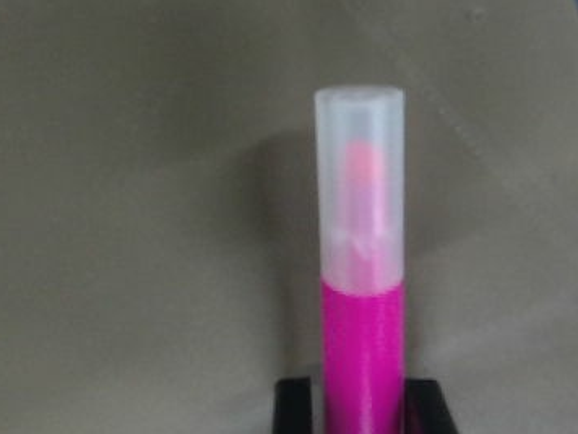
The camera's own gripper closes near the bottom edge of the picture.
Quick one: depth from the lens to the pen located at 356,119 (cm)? The pen located at 356,119 appears at a camera distance of 14.0 cm.
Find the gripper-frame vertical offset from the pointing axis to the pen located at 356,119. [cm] In the gripper's frame, the pen located at 356,119 sits relative to its pointing line, up or down, at 6.6 cm up.
